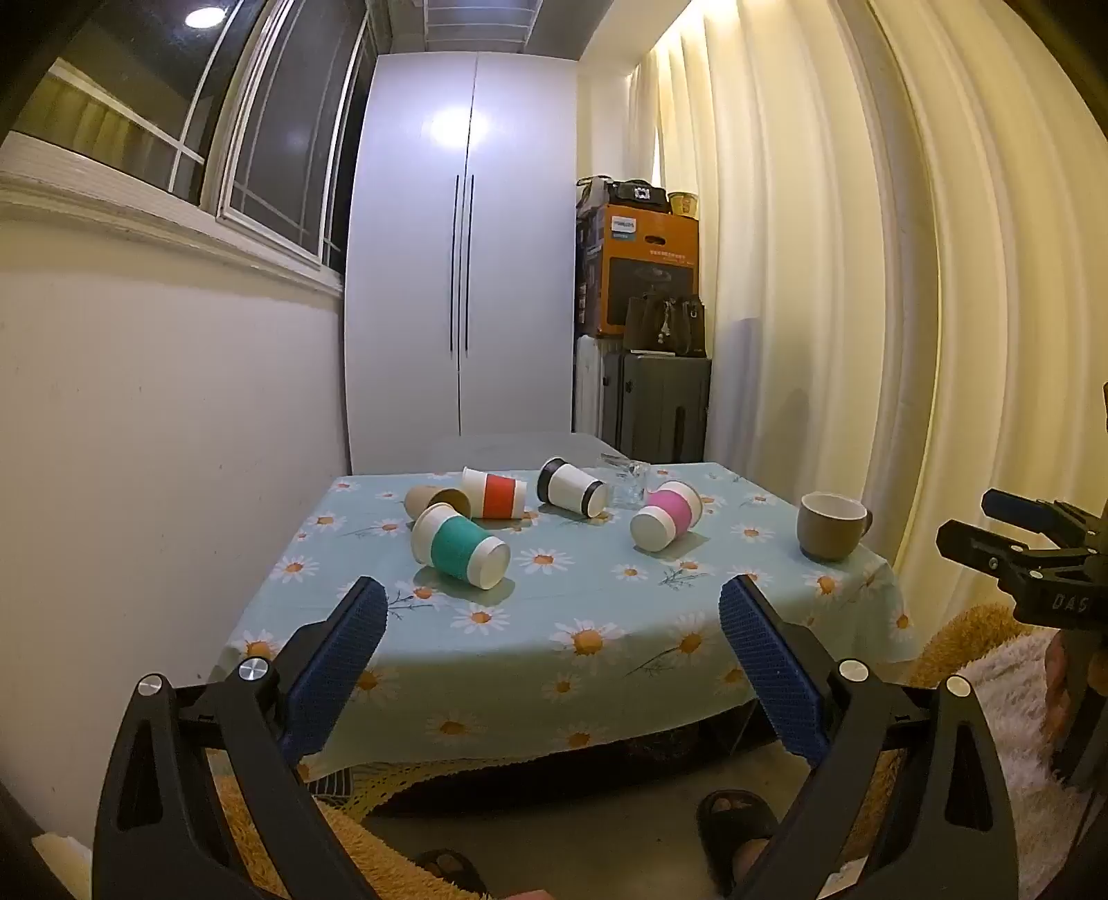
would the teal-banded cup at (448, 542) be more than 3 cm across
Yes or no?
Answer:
Yes
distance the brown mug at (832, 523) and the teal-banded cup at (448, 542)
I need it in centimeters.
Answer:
45.8 cm
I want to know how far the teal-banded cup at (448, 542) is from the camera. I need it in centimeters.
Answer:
42.4 cm
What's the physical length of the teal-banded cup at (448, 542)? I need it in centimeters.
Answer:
10.9 cm
